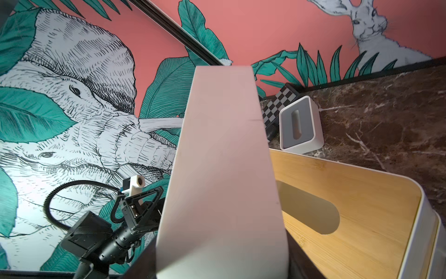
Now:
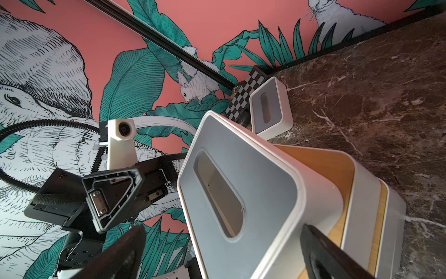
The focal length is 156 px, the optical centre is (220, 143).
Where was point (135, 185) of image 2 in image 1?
moved
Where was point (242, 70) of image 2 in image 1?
[272, 86]
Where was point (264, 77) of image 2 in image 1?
[296, 94]
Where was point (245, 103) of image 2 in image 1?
[273, 117]
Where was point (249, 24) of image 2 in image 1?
[289, 45]
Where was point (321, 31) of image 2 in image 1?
[361, 59]
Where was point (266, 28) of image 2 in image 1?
[305, 50]
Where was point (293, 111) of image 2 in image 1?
[324, 131]
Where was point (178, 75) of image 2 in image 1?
hidden
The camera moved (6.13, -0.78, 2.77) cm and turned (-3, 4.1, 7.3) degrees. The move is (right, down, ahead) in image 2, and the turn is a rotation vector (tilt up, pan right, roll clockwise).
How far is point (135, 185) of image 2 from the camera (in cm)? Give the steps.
In image 1: it moved, so can't triangulate
Estimated depth ~ 17.6 cm
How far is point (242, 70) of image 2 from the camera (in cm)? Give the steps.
In image 1: (272, 86)
Lens distortion: small, but non-square pixels can throw off triangulation
Estimated depth ~ 74.2 cm
